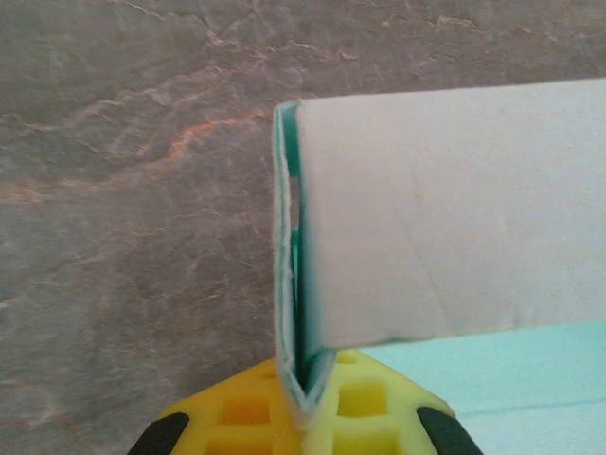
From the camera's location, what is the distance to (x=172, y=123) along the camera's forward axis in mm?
198

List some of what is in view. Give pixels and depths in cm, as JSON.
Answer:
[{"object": "paper box", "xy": [444, 246], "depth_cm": 5.2}]

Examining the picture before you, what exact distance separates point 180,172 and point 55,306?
0.284ft

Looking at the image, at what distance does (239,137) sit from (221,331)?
4.22 inches

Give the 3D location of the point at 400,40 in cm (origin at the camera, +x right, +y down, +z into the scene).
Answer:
(7.2, -13.2, 26.1)

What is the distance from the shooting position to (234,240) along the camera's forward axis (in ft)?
0.674

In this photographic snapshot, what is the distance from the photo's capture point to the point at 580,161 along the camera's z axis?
0.058 meters

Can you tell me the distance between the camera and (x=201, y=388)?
7.57 inches

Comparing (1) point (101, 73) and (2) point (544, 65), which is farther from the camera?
(2) point (544, 65)

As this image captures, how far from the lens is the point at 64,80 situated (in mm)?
180

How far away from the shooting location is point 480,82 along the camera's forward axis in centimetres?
28.7

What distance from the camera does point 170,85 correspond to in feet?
0.654

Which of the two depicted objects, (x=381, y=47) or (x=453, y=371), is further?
(x=381, y=47)

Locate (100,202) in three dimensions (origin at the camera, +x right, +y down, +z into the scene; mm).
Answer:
(-97, -13, 182)

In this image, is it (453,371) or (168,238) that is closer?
(453,371)

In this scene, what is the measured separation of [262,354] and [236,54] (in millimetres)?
171

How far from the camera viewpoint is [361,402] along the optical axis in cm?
7.1

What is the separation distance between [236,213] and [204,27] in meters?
0.107
